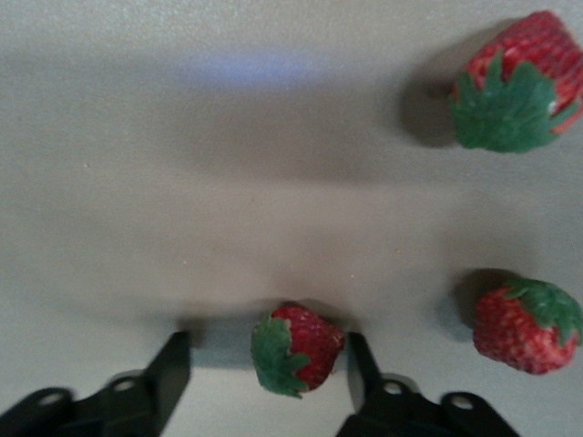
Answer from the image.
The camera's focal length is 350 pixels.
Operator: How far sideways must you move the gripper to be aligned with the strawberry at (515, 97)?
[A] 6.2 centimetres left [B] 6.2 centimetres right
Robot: [B] 6.2 centimetres right
